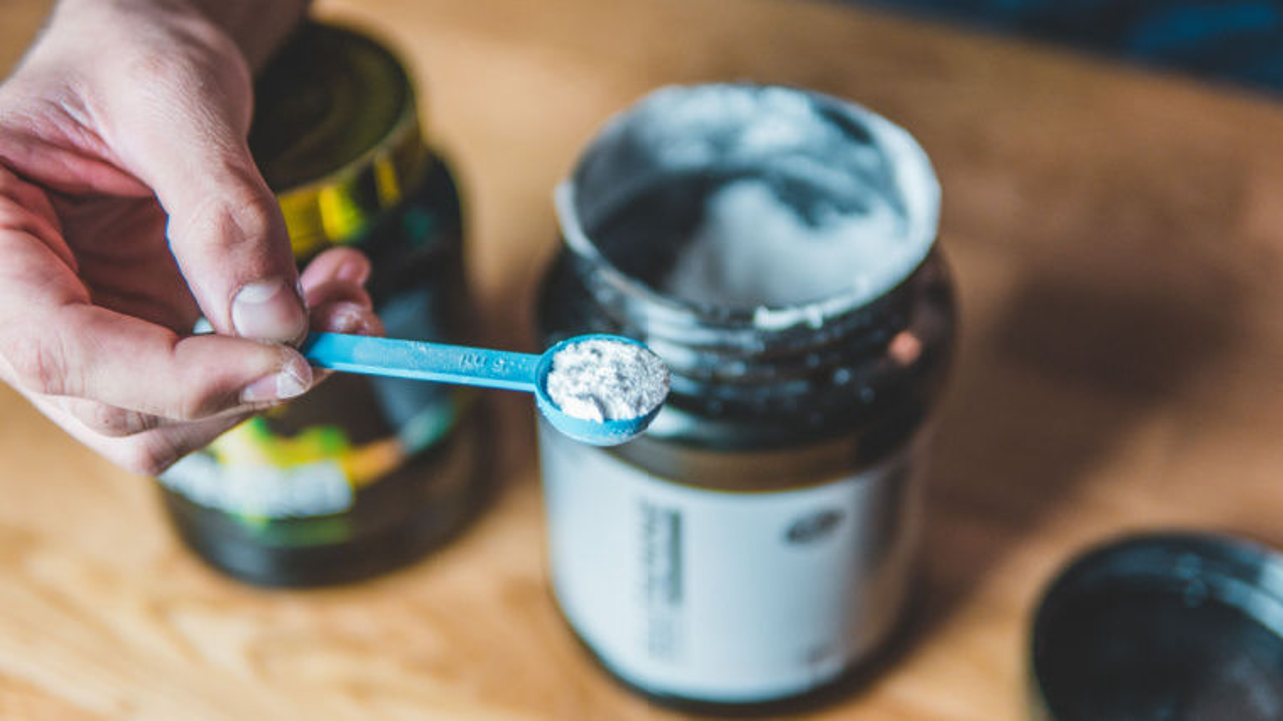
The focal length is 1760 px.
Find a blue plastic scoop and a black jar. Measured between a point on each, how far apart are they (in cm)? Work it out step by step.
Blue plastic scoop: pixel (471, 374), depth ≈ 37.9 cm
Black jar: pixel (752, 389), depth ≈ 43.1 cm
Offset in the image plane ≈ 6.4 cm
Depth offset = 43.1 − 37.9 = 5.2 cm
Total distance = √(offset in the image plane² + depth offset²) = √(6.4² + 5.2²) = 8.2 cm
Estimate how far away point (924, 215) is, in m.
0.440
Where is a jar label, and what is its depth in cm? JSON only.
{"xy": [726, 574], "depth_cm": 45.5}
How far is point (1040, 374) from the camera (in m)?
0.586
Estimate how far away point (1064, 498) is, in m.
0.556
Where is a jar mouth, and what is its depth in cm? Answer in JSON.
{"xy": [747, 210], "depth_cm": 50.7}
